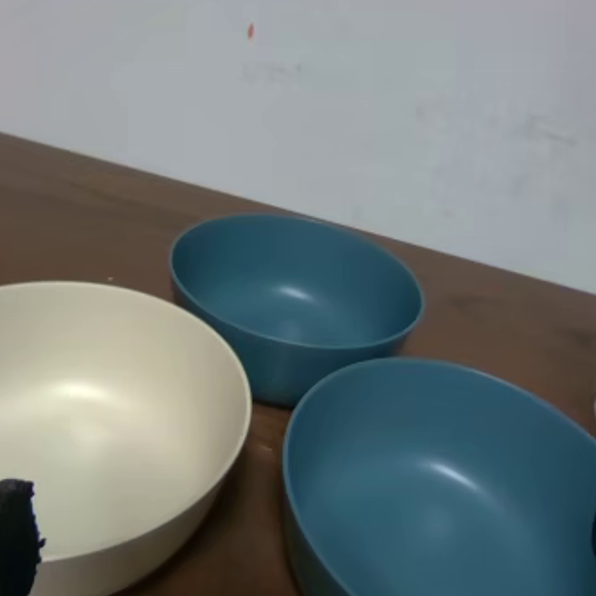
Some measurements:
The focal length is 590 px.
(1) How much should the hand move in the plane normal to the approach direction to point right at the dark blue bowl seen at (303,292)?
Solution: 0.1 centimetres to the left and 12.7 centimetres down
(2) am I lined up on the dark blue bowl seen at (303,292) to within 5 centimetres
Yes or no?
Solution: no
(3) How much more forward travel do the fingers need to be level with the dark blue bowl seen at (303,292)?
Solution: around 35.0 centimetres
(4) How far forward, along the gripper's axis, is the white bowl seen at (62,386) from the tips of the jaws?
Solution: around 19.9 centimetres
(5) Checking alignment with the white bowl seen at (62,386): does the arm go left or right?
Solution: left
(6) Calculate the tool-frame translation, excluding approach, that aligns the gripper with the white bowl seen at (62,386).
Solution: 13.4 centimetres to the left and 11.3 centimetres down
